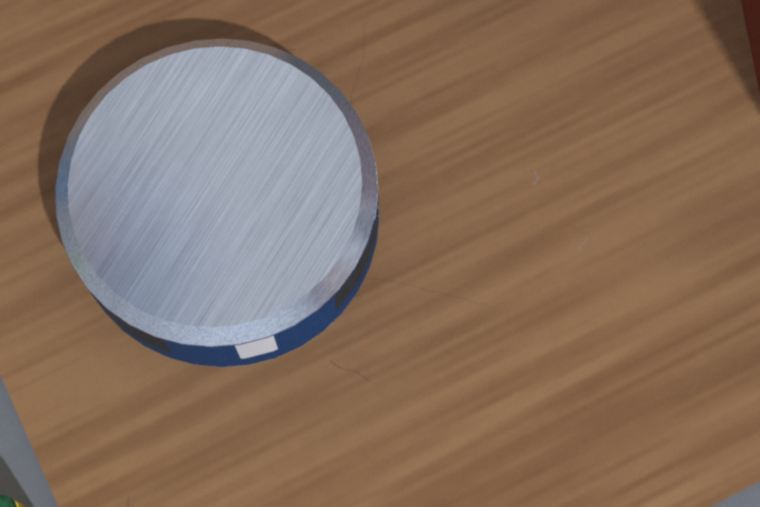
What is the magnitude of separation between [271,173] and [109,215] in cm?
4.4

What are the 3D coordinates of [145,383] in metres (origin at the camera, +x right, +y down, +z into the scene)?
(-0.064, 0.036, 0.445)

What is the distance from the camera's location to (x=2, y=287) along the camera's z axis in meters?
0.45

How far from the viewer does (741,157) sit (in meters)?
0.46

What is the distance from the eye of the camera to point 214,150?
42.6cm

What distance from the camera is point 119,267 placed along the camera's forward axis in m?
0.42

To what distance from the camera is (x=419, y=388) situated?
1.455ft

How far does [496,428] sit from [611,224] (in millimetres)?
67

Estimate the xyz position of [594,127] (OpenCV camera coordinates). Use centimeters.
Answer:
(6.1, -3.6, 46.3)

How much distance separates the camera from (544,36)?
1.545 feet

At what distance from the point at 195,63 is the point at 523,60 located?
0.322ft

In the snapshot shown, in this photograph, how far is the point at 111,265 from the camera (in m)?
0.42

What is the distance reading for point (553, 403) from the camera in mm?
442

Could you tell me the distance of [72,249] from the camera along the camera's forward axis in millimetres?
421

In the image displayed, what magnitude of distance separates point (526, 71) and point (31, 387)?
16.6cm

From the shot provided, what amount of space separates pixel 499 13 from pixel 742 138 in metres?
0.08

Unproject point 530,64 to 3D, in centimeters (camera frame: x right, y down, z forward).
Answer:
(4.4, -5.5, 46.9)

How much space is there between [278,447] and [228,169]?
77 mm
